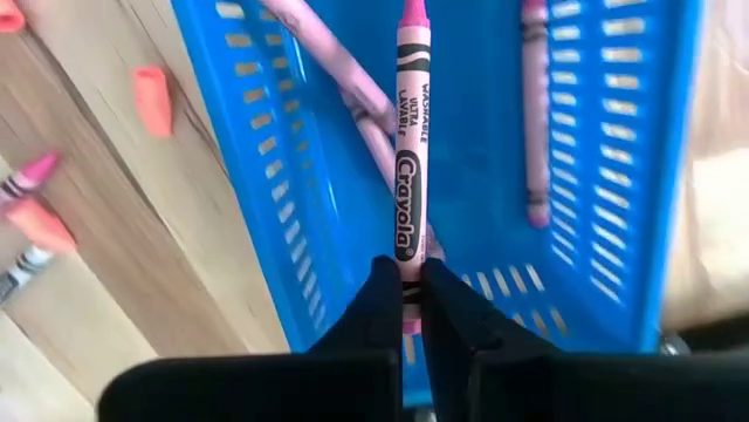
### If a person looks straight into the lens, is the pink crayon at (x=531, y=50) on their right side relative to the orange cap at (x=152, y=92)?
no

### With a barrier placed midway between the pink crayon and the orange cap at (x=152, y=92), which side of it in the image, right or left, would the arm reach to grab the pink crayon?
right

